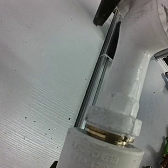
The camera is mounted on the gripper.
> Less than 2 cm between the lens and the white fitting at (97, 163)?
no
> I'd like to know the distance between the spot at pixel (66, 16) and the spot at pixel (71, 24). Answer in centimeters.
The distance is about 3.0 cm.
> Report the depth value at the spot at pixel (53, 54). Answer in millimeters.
Estimated at 357 mm.
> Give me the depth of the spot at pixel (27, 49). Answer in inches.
Maybe 12.5 in.
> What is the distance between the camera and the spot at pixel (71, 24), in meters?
0.423 m.
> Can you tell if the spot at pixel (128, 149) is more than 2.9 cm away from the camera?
yes
